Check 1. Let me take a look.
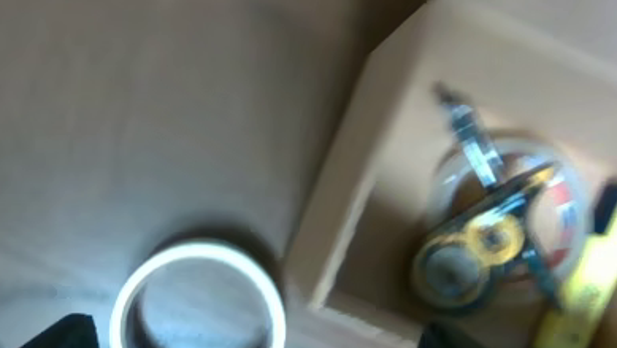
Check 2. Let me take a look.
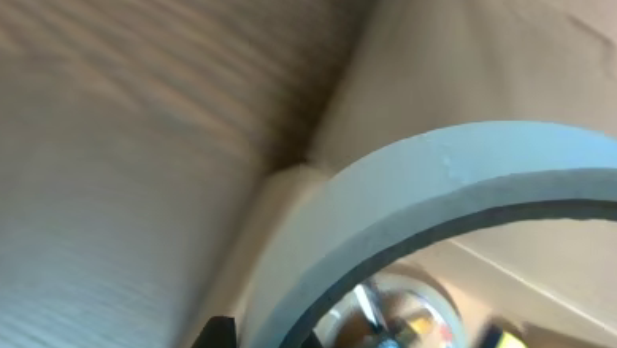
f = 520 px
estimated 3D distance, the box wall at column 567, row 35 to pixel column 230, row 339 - 23.6 cm.
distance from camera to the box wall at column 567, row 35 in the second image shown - 25.4 cm.
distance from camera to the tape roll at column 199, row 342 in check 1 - 29.0 cm.
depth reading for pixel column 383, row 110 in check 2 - 22.2 cm.
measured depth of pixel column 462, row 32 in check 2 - 23.9 cm.
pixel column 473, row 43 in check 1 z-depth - 23.3 cm.
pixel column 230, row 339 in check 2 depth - 8.4 cm.
